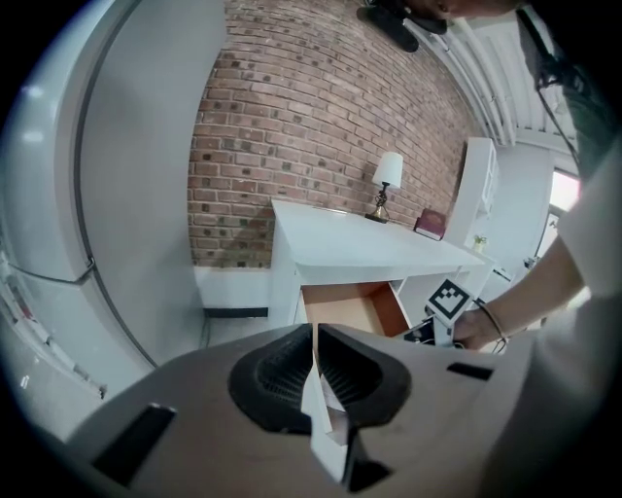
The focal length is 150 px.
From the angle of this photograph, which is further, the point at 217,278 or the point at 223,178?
the point at 217,278

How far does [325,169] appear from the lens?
27.24 inches

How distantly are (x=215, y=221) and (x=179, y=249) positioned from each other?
0.718 feet

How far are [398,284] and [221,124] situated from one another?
90.9cm

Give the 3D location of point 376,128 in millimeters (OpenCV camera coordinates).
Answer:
(373, -696, 664)

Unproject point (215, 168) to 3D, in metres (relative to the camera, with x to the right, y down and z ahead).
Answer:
(-0.426, -0.356, 0.531)

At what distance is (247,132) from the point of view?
510 mm

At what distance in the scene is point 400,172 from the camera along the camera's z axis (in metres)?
0.66

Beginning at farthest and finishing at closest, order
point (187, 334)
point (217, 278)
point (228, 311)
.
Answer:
1. point (228, 311)
2. point (217, 278)
3. point (187, 334)

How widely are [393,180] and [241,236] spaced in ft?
2.70

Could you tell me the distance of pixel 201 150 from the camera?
1.556 feet

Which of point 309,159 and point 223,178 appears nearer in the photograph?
point 223,178

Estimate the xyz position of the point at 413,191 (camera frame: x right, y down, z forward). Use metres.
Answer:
(0.771, -0.442, 0.940)

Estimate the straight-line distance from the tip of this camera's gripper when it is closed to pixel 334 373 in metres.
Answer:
0.04

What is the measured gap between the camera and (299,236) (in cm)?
26.5

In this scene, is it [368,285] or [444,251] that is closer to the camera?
[368,285]

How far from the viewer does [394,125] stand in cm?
68.0

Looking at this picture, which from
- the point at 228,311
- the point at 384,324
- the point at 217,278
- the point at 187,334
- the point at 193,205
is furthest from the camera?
the point at 228,311

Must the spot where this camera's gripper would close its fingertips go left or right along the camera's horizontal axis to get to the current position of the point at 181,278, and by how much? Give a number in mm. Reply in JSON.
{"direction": "left", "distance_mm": 541}

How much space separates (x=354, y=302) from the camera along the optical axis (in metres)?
0.44

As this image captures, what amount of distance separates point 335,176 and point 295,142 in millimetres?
265

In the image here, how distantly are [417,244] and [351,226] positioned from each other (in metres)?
0.27

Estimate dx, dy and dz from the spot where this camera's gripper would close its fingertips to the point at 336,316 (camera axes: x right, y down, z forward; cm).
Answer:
(6.3, 13.8, 28.2)

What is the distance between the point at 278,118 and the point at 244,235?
585 millimetres

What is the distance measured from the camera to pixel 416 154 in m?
0.81

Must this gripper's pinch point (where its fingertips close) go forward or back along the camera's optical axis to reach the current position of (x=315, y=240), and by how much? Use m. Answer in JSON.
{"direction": "forward", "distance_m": 0.154}

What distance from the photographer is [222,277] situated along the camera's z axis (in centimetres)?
72.0
